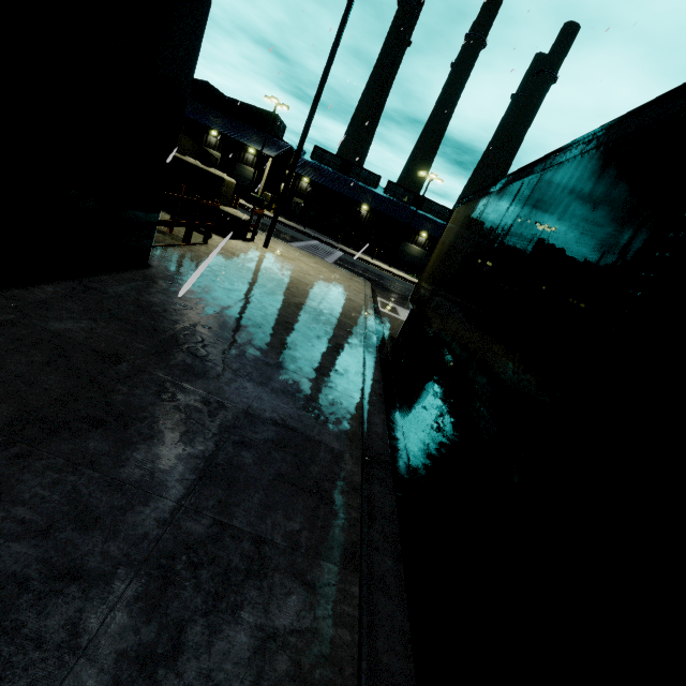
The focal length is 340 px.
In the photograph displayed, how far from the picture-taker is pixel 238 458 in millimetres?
2787

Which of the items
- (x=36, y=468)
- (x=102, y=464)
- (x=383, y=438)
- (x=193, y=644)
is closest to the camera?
(x=193, y=644)

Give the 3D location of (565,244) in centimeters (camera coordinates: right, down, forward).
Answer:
(192, -85, 296)

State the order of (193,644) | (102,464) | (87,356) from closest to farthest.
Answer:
(193,644) < (102,464) < (87,356)

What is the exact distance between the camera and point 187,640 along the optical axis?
1608 mm

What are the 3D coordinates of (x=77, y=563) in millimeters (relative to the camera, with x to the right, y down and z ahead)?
(-1317, 1093, 1702)

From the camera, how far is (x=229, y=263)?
8703mm

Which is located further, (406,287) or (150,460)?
(406,287)

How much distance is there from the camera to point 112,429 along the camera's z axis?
2523 millimetres

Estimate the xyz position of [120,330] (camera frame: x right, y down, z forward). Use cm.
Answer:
(-244, -14, 377)

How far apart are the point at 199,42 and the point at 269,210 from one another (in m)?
39.0

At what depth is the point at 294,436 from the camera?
335 centimetres

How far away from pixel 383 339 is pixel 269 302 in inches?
131

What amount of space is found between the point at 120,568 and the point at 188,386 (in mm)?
1810

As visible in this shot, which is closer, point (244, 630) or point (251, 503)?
point (244, 630)

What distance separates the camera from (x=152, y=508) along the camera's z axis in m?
2.11

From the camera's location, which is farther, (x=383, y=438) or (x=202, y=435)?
(x=383, y=438)

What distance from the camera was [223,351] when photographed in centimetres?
433

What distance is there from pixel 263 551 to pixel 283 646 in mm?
515

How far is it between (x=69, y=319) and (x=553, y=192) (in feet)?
17.2

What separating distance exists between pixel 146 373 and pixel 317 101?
12.1 m

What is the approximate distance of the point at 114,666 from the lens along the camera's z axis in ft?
4.70

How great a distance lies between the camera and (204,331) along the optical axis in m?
4.60
